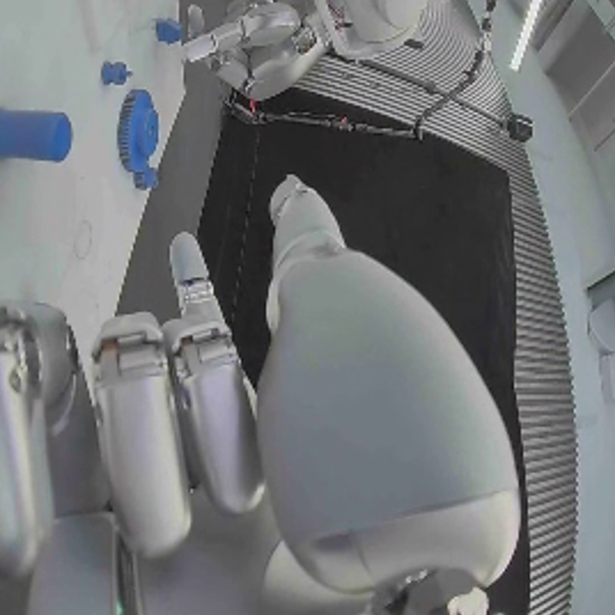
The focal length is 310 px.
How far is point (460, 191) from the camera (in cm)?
118.0
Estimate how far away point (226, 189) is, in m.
0.974
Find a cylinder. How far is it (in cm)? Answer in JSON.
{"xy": [35, 136], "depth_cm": 8.7}
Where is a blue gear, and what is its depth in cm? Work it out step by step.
Position in the image: (138, 131)
Endpoints: (137, 90), (137, 187)
Apparent size = 187 − 90 = 97 px
Real size ≈ 7.6 cm
Depth = focal length × real size ÷ apparent size = 310 × 7.6 ÷ 97 = 24.3 cm
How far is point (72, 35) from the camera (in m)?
0.136
